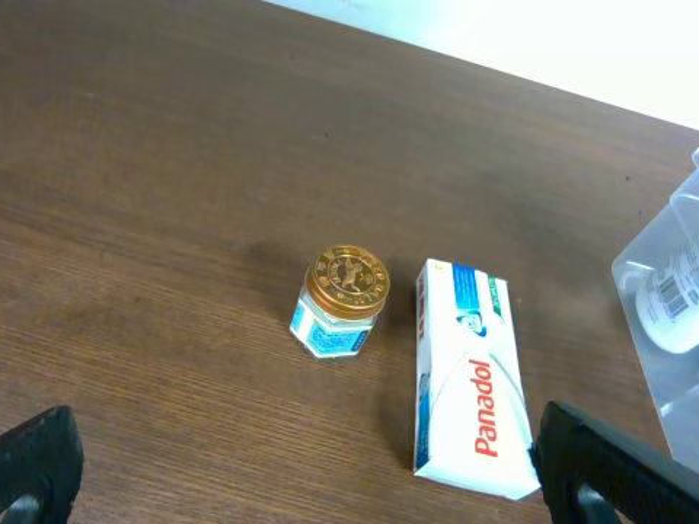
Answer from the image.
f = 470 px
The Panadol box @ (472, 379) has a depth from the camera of 235 mm.
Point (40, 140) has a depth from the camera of 304 mm.
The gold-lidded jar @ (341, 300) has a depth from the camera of 217 mm.
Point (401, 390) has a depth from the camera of 253 mm.
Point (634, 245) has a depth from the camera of 340 mm.
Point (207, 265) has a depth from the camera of 273 mm.
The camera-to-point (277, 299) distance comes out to 270 mm.
